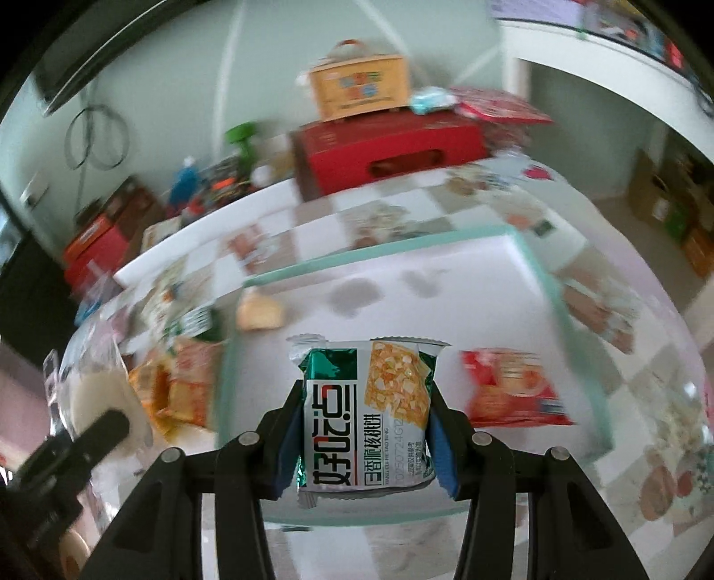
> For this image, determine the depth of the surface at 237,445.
About 7.4 cm from the camera.
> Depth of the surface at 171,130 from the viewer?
About 43.9 cm from the camera.
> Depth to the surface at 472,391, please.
The camera is 19.6 cm from the surface at 472,391.
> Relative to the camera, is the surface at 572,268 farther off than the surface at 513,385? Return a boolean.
true
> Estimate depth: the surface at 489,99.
I'd estimate 42.1 cm.
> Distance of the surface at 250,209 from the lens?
38.9 cm or so.
